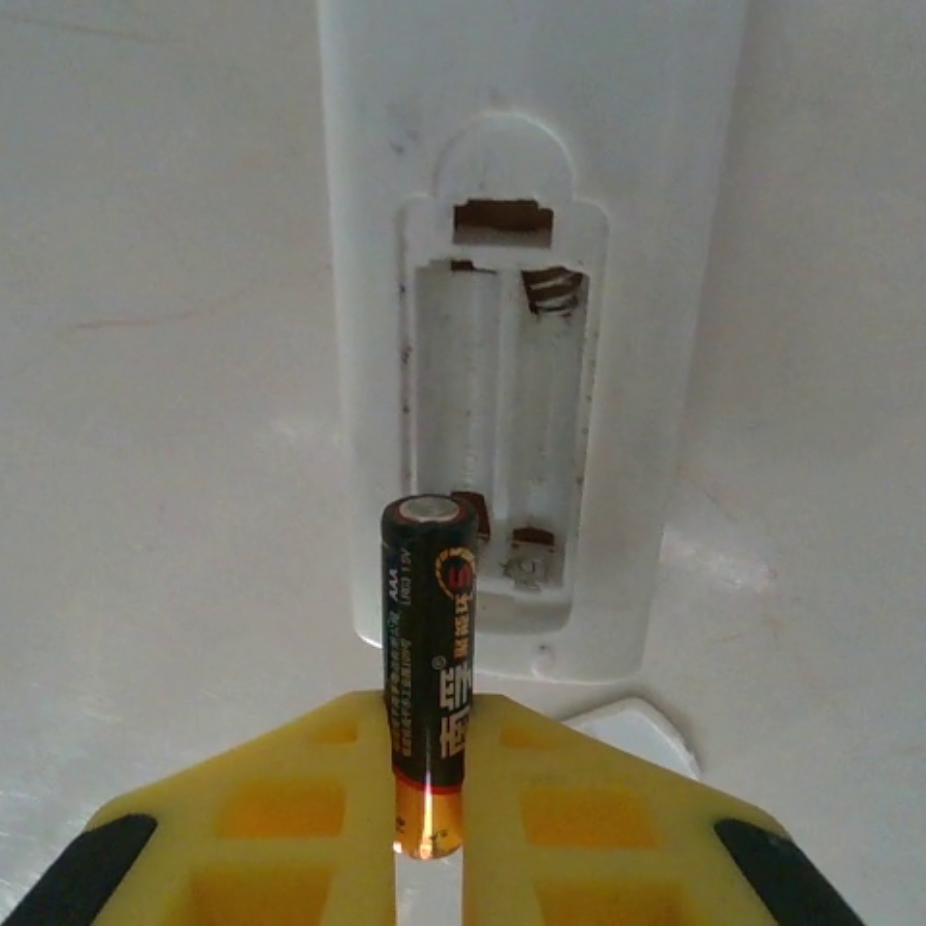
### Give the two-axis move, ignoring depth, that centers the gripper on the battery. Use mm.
left 1mm / up 19mm

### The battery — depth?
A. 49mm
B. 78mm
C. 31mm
B

